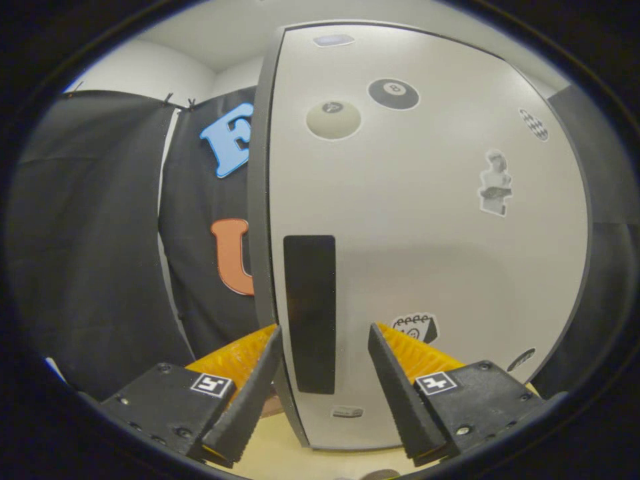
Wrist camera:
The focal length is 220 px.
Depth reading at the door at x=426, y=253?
roughly 17.9 centimeters
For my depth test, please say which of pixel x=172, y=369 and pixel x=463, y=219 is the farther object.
pixel x=463, y=219
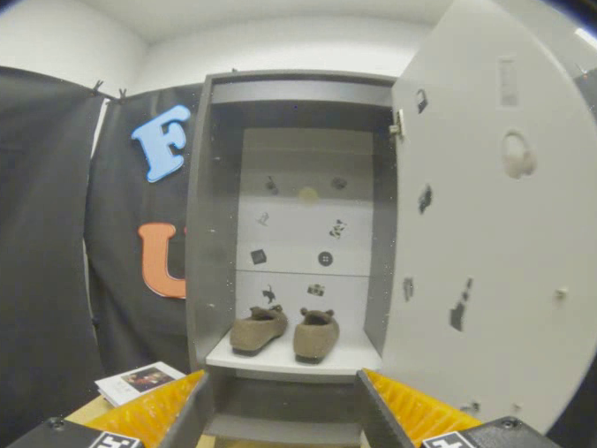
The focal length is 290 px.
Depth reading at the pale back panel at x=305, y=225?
roughly 73.4 centimeters
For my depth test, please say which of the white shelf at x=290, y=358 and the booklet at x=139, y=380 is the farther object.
the booklet
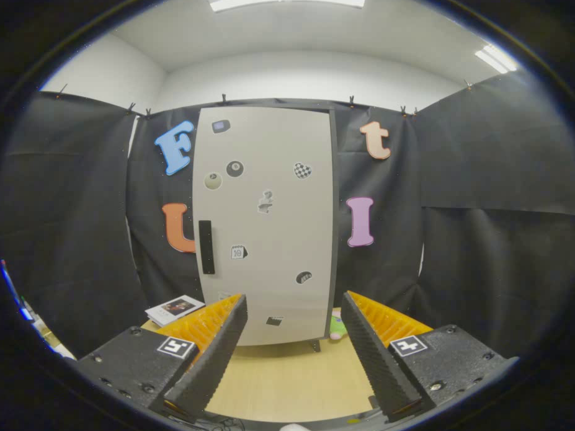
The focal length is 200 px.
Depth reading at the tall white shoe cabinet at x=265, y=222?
roughly 47.7 centimeters
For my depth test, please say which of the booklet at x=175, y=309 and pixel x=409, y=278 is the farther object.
pixel x=409, y=278
